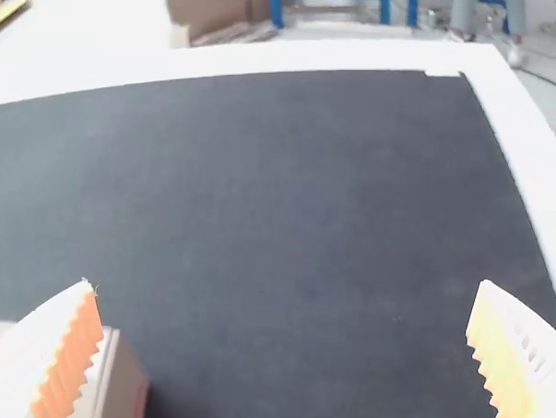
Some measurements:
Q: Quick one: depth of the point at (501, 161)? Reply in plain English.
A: Looks like 661 millimeters.
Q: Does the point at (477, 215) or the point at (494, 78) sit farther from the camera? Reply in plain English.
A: The point at (494, 78) sits farther back.
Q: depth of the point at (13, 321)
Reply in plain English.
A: It's 512 millimeters away.
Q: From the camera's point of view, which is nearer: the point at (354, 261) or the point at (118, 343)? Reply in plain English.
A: Pretty sure it's the point at (118, 343).
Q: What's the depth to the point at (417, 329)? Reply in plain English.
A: The point at (417, 329) sits about 471 millimeters away.
